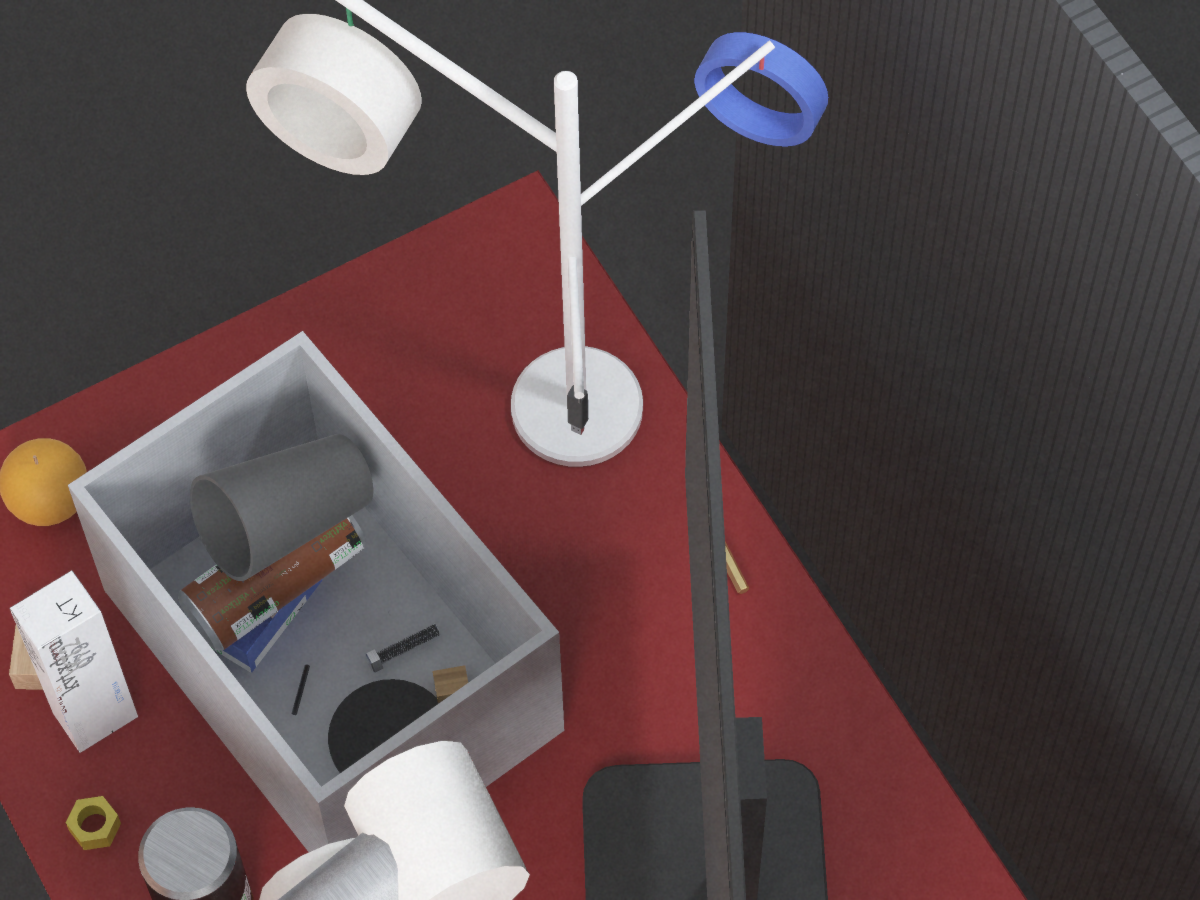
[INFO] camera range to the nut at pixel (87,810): 7.4ft.
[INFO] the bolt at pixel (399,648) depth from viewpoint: 7.5ft.
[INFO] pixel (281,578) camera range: 7.4ft.
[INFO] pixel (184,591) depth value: 7.4ft.
